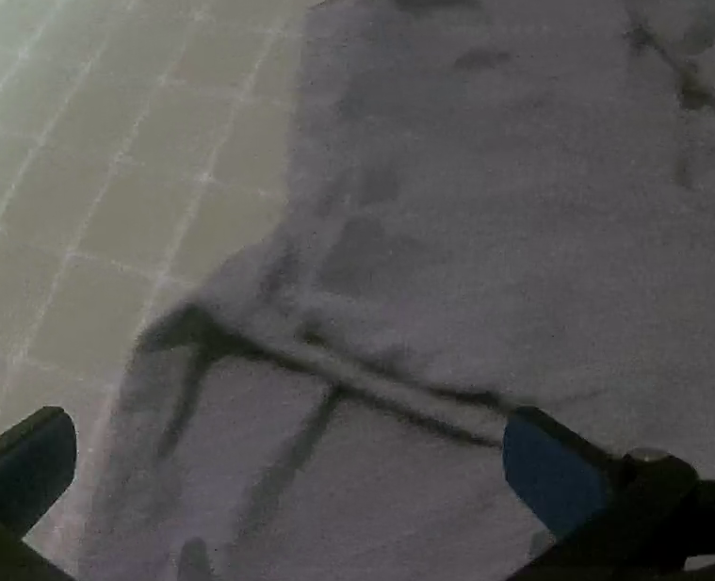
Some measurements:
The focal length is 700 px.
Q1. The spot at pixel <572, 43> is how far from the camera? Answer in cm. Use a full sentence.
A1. The spot at pixel <572, 43> has a depth from the camera of 30.8 cm.

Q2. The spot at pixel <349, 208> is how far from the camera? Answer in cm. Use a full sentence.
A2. The spot at pixel <349, 208> has a depth from the camera of 25.2 cm.

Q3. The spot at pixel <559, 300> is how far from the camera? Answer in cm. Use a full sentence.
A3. The spot at pixel <559, 300> has a depth from the camera of 24.9 cm.

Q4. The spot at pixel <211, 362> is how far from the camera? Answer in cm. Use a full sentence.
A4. The spot at pixel <211, 362> has a depth from the camera of 22.8 cm.

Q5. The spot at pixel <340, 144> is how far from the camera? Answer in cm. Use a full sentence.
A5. The spot at pixel <340, 144> has a depth from the camera of 26.3 cm.

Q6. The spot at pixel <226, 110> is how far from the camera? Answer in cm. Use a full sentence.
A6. The spot at pixel <226, 110> has a depth from the camera of 29.1 cm.

